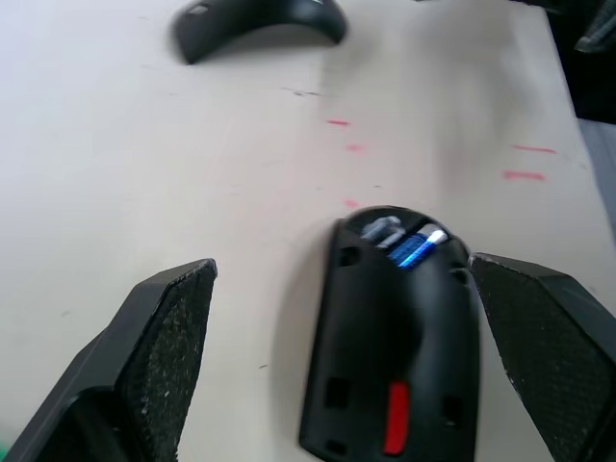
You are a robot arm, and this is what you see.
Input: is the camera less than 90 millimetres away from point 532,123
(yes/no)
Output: No.
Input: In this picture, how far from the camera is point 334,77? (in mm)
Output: 237 millimetres.
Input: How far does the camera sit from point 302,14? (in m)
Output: 0.235 metres.
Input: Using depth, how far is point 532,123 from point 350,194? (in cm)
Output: 12.2 centimetres.
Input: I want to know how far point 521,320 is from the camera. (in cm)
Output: 7.9 centimetres.
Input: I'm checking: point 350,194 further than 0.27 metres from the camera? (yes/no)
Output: No.
